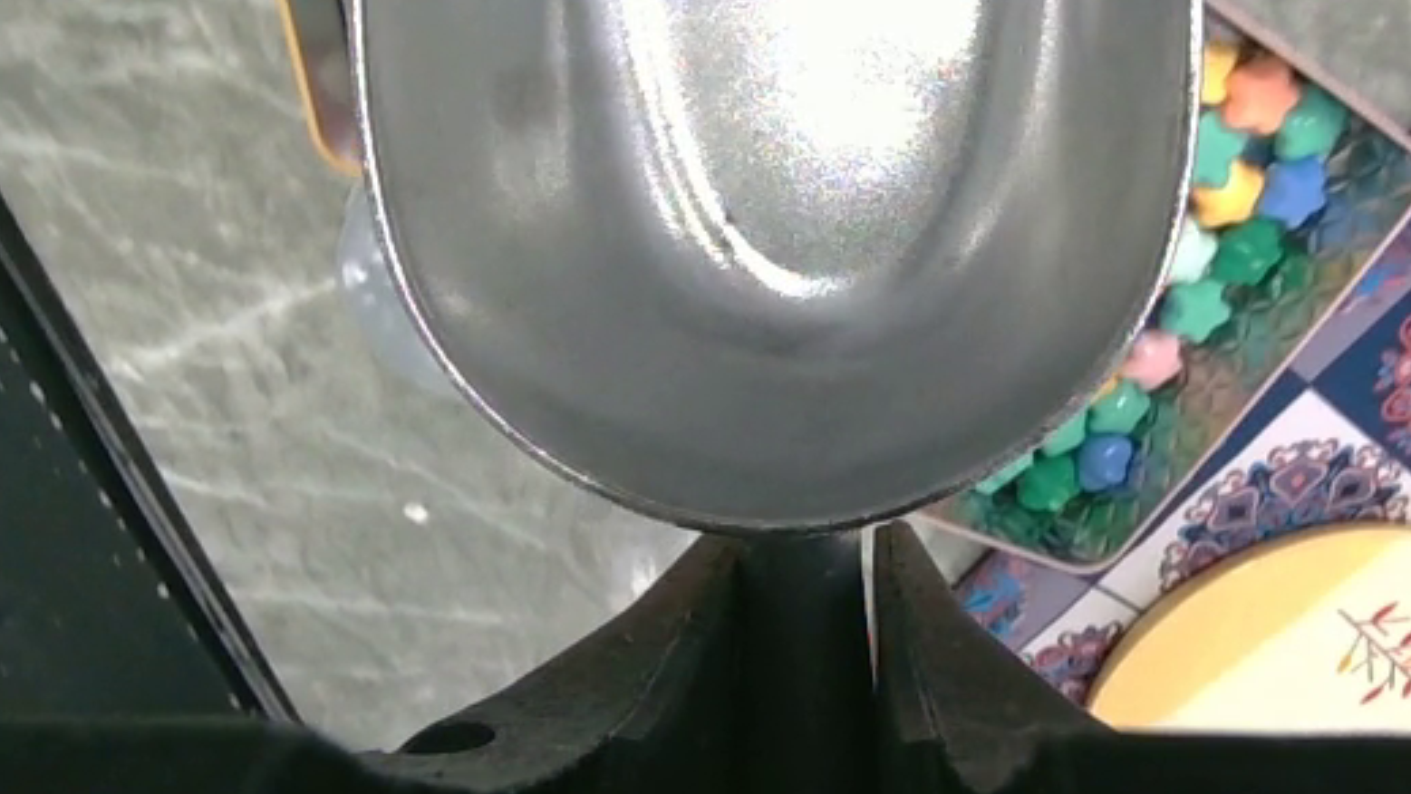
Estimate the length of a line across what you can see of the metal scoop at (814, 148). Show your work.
Actual span: about 8.1 cm
Edge pixels: (365, 148), (1194, 148)
Span in pixels = 1194 - 365 = 829 px
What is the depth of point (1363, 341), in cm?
39.6
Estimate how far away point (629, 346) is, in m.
0.12
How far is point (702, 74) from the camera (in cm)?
12.5
